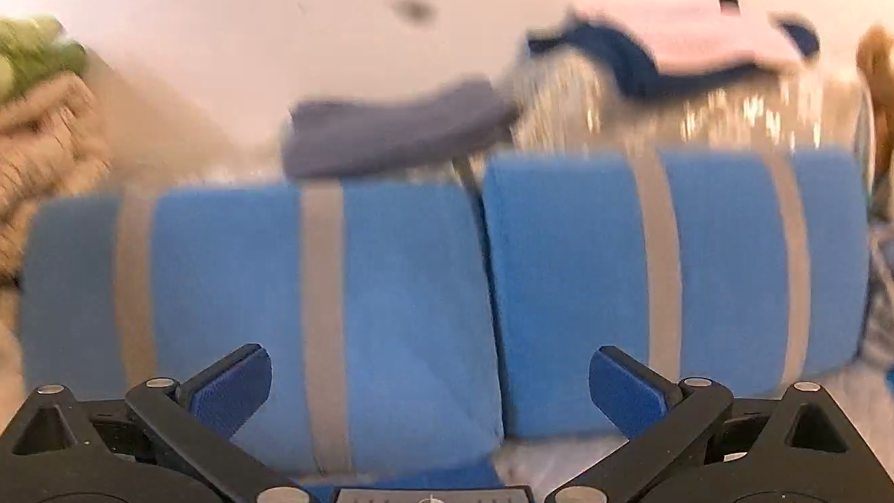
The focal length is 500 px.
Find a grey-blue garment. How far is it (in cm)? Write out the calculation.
Location: (335, 137)
Opposite edges: (283, 145), (517, 113)
Span in the image = sqrt((517 - 283)**2 + (145 - 113)**2) = 236 px
Real span ~ 30.2 cm
Depth = focal length * real span / span in the image = 500 * 30.2 / 236 = 64.0 cm
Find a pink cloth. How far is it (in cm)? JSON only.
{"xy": [685, 36], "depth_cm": 55.3}
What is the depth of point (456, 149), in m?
0.60
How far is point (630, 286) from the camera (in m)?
0.51
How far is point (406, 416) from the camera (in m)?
0.49
